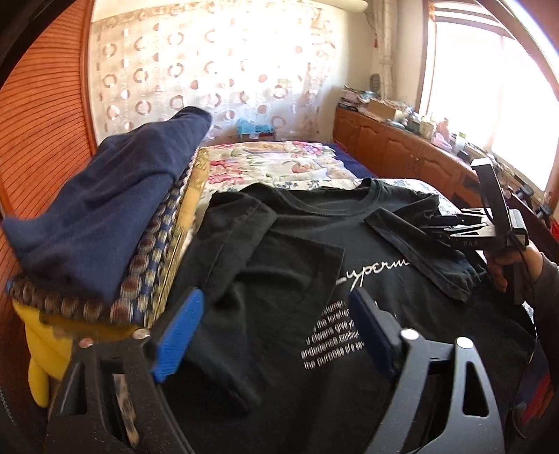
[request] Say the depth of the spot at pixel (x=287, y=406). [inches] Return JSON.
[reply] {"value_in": 4.3}
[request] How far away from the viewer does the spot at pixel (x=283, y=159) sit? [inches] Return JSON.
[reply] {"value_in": 41.4}
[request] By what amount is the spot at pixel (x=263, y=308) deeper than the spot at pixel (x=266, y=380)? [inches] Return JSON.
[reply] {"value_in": 1.7}
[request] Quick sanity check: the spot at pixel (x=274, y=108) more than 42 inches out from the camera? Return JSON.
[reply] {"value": true}
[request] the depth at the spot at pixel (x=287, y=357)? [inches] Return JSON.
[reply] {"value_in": 5.4}
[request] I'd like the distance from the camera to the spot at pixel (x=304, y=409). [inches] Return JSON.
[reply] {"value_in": 4.2}
